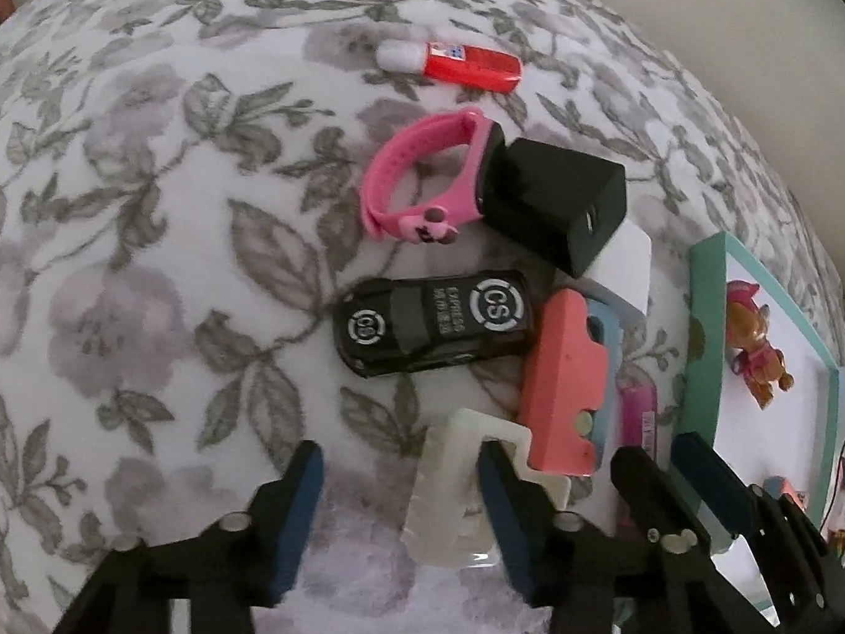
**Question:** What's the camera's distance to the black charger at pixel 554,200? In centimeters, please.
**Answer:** 11.3 centimeters

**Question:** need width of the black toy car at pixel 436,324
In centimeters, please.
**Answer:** 3.0 centimeters

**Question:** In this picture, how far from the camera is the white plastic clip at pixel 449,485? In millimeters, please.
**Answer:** 108 millimeters

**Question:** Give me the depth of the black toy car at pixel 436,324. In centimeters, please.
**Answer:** 11.7 centimeters

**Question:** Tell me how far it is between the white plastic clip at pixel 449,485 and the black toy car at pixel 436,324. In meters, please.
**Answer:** 0.049 meters

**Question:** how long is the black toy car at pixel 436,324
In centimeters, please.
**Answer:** 6.8 centimeters

